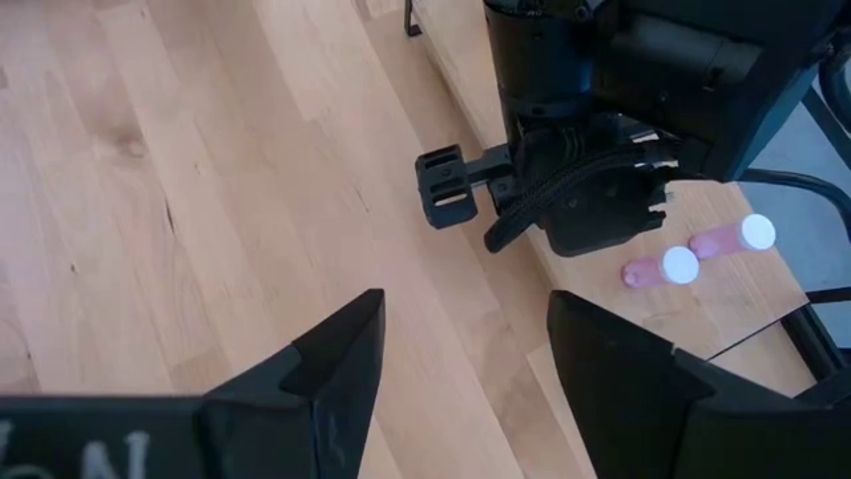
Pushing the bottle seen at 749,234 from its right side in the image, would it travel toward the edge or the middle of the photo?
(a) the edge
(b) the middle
b
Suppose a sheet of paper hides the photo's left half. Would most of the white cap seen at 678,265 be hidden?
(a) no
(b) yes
a
